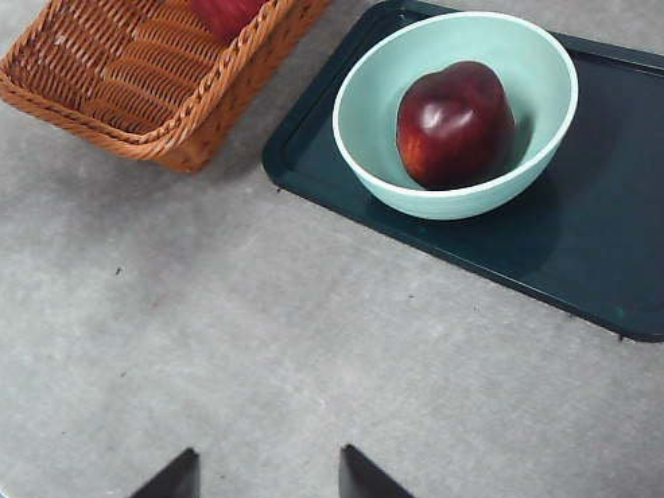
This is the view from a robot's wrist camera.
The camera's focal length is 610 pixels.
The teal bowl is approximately 4.8in in width.
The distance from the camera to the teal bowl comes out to 13.6in.
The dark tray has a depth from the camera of 12.0in.
